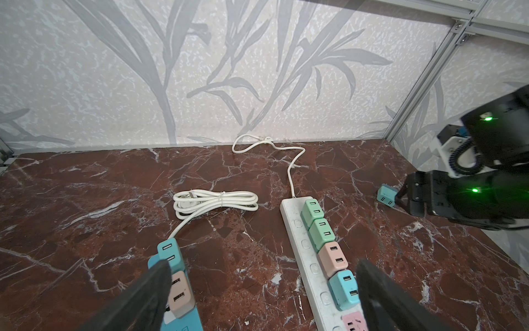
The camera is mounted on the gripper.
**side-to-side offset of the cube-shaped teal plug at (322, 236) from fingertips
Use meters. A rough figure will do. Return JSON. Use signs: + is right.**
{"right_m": 0.10}

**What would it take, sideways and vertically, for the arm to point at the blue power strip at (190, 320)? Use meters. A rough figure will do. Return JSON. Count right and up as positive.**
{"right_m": -0.10, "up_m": -0.21}

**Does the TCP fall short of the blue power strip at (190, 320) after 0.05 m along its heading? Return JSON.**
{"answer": true}

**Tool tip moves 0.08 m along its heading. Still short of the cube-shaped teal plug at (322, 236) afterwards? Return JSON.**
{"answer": true}

